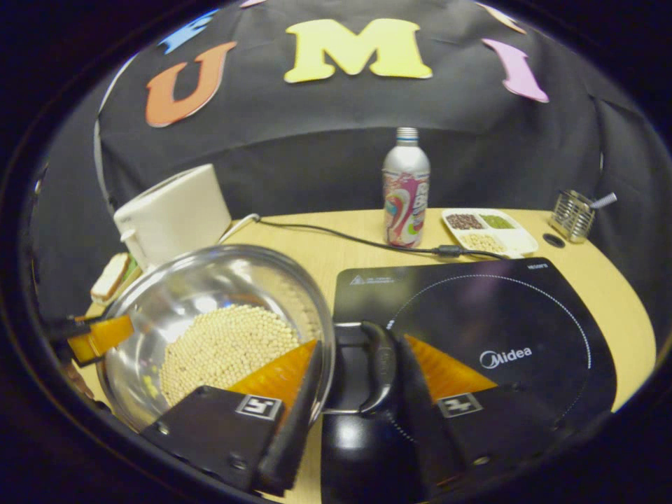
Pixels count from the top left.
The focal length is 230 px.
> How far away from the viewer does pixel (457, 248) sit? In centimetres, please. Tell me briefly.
Maybe 29.0 centimeters.
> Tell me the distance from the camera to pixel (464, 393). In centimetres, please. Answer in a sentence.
It's about 6.5 centimeters away.
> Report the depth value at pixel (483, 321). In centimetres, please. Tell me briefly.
Approximately 15.7 centimeters.
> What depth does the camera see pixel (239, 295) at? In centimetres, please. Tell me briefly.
Looks like 25.3 centimeters.
